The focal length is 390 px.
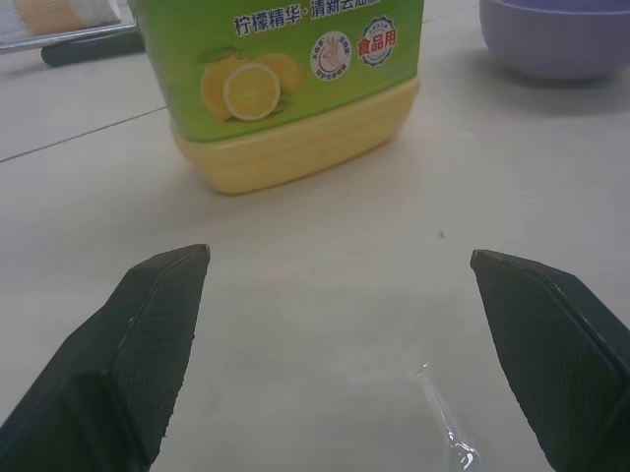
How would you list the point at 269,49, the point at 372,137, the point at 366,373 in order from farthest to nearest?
the point at 372,137 > the point at 269,49 > the point at 366,373

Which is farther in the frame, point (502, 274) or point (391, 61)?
point (391, 61)

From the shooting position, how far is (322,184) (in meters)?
0.207

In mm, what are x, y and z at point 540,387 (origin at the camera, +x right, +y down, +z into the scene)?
(42, 28, 71)

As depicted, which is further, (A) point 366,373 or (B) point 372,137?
(B) point 372,137

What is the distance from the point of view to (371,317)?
14.0 centimetres

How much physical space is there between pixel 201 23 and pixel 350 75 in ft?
0.232

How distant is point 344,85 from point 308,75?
0.065ft

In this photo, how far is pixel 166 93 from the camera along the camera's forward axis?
16.2cm

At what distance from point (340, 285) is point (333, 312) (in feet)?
0.042

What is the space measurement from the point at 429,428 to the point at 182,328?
0.078 m

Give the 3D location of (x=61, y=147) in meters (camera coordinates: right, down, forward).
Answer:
(-0.173, -0.063, 0.262)

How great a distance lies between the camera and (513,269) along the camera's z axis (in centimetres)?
8.1

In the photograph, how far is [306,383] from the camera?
123 millimetres

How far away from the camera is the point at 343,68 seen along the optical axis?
0.177m

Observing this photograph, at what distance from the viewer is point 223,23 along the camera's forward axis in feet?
0.474

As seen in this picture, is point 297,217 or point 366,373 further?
point 297,217

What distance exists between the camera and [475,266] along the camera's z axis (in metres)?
0.099

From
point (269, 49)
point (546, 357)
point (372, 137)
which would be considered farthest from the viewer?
point (372, 137)

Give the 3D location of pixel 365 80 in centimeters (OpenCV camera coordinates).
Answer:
(2.5, -7.6, 18.6)

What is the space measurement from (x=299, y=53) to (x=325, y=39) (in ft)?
0.042

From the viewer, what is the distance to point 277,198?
201mm

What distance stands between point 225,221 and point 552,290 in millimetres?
149
